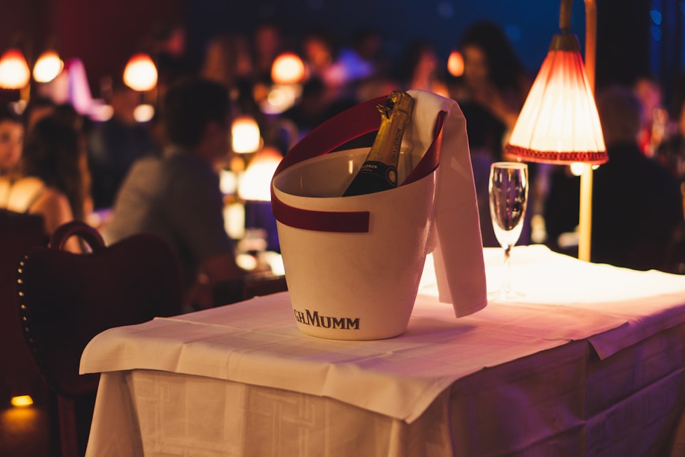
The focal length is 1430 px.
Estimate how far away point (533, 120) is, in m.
2.252
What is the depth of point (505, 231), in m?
2.106
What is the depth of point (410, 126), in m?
1.894
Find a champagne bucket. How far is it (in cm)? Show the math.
Location: (351, 232)
Edges: (347, 111), (355, 339)
Span in pixels = sqrt((355 - 347)**2 + (339 - 111)**2) = 228 px
Physical span ~ 28.7 cm
Depth = focal length * physical span / span in pixels = 1430 * 28.7 / 228 = 180.0 cm
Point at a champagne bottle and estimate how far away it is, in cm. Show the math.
Location: (383, 148)
Edges: (366, 193), (404, 92)
Span in pixels = sqrt((404 - 366)**2 + (193 - 92)**2) = 108 px
Physical span ~ 14.1 cm
Depth = focal length * physical span / span in pixels = 1430 * 14.1 / 108 = 186.7 cm
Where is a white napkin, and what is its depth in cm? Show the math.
Location: (452, 205)
Edges: (431, 92), (468, 312)
Span in pixels = sqrt((468 - 431)**2 + (312 - 92)**2) = 223 px
Physical span ~ 29.2 cm
Depth = focal length * physical span / span in pixels = 1430 * 29.2 / 223 = 187.2 cm
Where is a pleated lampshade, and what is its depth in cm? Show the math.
Location: (559, 112)
Edges: (555, 162), (566, 33)
Span in pixels = sqrt((566 - 555)**2 + (162 - 33)**2) = 129 px
Physical span ~ 20.3 cm
Depth = focal length * physical span / span in pixels = 1430 * 20.3 / 129 = 225.0 cm
